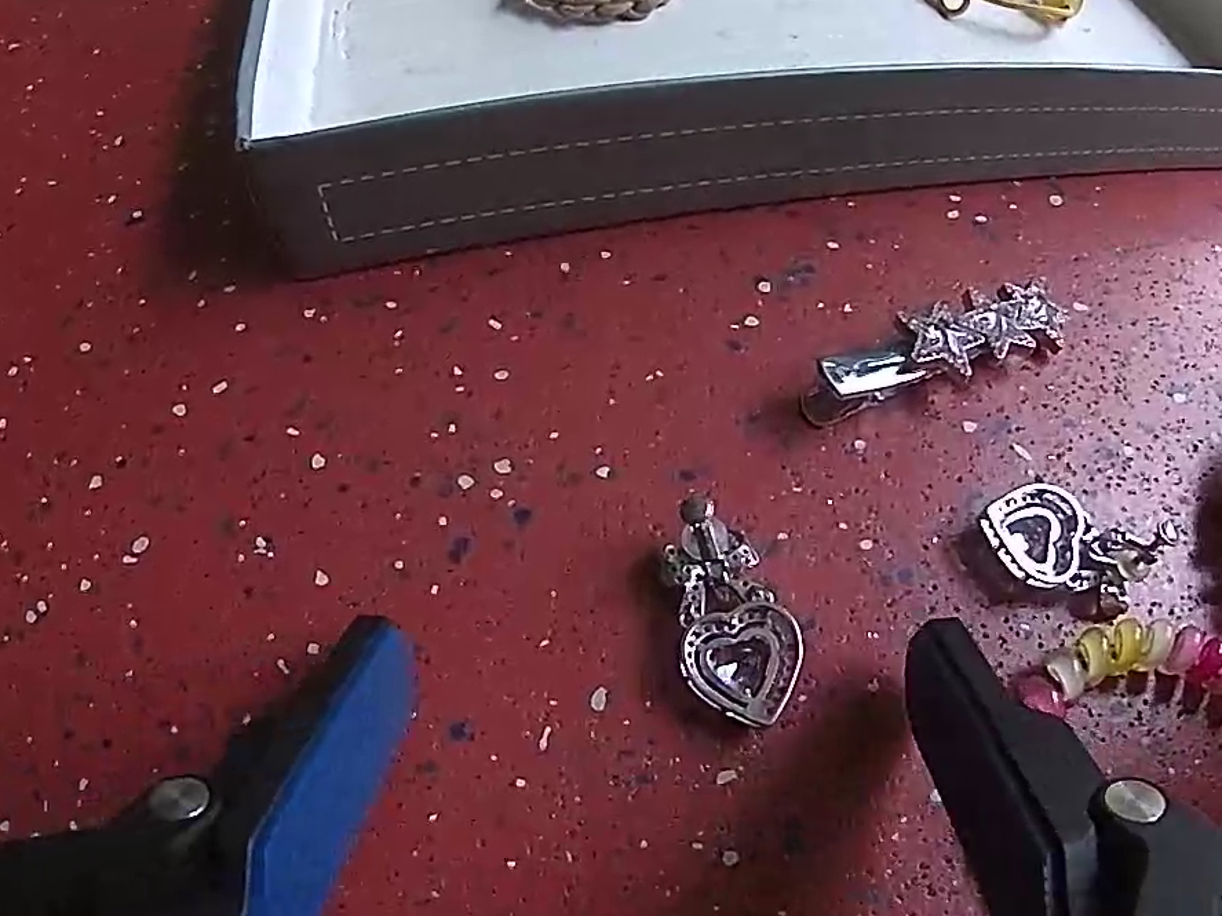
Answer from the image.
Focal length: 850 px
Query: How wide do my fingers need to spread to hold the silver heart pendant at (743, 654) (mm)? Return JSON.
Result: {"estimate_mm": 18}
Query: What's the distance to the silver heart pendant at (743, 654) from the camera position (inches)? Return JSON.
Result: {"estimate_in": 4.9}
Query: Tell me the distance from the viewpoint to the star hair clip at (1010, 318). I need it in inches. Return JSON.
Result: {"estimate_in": 6.1}
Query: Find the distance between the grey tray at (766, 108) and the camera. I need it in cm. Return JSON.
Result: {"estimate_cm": 15.2}
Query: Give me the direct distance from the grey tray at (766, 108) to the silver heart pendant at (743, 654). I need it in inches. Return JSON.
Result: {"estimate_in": 3.9}
